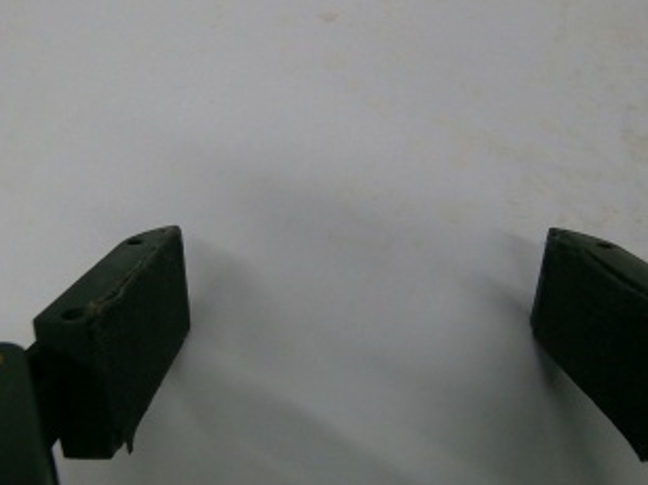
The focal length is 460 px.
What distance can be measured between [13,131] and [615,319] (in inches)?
6.08

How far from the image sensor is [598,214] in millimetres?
122

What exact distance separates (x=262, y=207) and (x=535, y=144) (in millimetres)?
80

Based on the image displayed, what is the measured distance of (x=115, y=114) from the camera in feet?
0.440

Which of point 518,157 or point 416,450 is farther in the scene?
point 518,157

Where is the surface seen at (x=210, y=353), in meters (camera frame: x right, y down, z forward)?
(-0.026, 0.025, 0.105)

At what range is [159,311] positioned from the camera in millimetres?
80

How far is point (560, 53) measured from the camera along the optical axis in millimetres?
148

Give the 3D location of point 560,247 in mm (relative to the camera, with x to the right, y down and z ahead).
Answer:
(44, 1, 85)

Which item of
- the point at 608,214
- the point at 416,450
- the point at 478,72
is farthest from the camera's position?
the point at 478,72

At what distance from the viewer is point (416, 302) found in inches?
4.37

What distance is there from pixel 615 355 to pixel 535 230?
0.053 meters

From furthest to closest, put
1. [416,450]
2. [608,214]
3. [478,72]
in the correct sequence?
[478,72], [608,214], [416,450]

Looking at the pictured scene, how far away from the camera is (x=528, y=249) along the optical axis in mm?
118

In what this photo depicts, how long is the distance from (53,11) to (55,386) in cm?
14.5

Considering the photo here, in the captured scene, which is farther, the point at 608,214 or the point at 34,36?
the point at 34,36

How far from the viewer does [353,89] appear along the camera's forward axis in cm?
14.0

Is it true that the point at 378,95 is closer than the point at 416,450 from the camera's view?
No

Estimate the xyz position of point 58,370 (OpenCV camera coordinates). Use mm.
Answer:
(-36, 17, 62)

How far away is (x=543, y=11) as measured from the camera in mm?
157

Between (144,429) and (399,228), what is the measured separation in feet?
0.249

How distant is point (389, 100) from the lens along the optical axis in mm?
138

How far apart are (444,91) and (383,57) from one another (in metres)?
0.023
